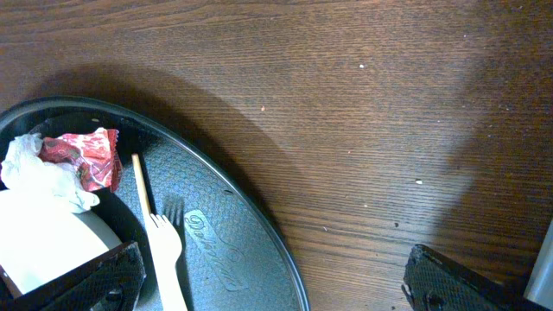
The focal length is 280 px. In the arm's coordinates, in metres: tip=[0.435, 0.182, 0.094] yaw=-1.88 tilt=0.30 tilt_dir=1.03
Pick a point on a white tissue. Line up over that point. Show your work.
White tissue: at (33, 177)
Where the gripper would land: (319, 155)
Error right in the picture ≈ -0.239 m
Error up in the picture ≈ -0.037 m
Picture right, in the arm's axes = (cos(yaw), sin(yaw)) = (cos(-1.88), sin(-1.88)) = (-0.304, -0.953)
Picture up, in the arm's axes = (-sin(yaw), cos(yaw)) = (0.953, -0.304)
Move = error right × picture right + error up × picture up = -0.239 × (-0.304, -0.953) + (-0.037) × (0.953, -0.304) = (0.037, 0.239) m
New position = tip + move = (0.435, 0.182) + (0.037, 0.239) = (0.472, 0.421) m
Distance to move = √(0.037² + 0.239²) = 0.242 m
Lined up before moving (within 0.02 m)? 0.242 ≥ 0.02, so no
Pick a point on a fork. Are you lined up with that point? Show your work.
Fork: at (164, 240)
Where the gripper would land: (319, 155)
Error right in the picture ≈ -0.133 m
Error up in the picture ≈ -0.096 m
Picture right, in the arm's axes = (cos(yaw), sin(yaw)) = (cos(-1.88), sin(-1.88)) = (-0.304, -0.953)
Picture up, in the arm's axes = (-sin(yaw), cos(yaw)) = (0.953, -0.304)
Move = error right × picture right + error up × picture up = -0.133 × (-0.304, -0.953) + (-0.096) × (0.953, -0.304) = (-0.051, 0.156) m
New position = tip + move = (0.435, 0.182) + (-0.051, 0.156) = (0.384, 0.338) m
Distance to move = √((-0.051)² + 0.156²) = 0.164 m
Lined up (within 0.02 m)? 0.164 ≥ 0.02, so no
